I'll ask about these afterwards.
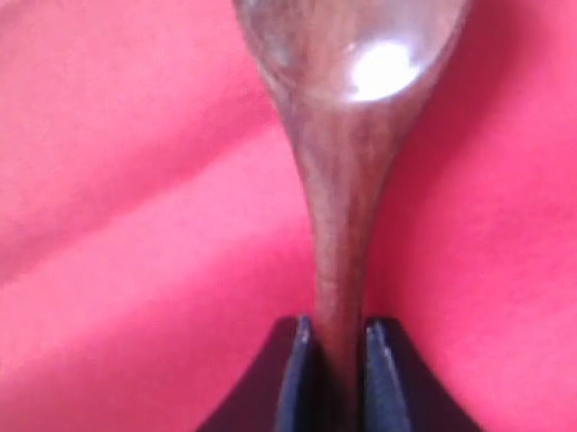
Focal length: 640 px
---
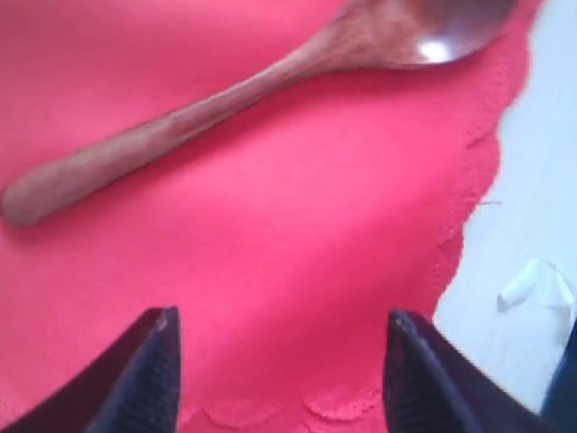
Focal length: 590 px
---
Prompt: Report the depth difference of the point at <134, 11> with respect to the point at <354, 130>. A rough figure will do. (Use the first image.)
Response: 1 inch.

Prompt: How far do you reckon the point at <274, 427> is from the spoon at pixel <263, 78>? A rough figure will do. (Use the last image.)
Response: 5 inches.

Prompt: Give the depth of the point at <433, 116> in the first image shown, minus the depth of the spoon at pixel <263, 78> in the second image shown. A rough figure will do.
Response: -3 inches.

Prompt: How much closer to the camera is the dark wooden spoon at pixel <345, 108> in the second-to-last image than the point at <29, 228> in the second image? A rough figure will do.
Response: 4 inches.

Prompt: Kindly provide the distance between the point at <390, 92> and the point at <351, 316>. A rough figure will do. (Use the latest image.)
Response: 3 inches.

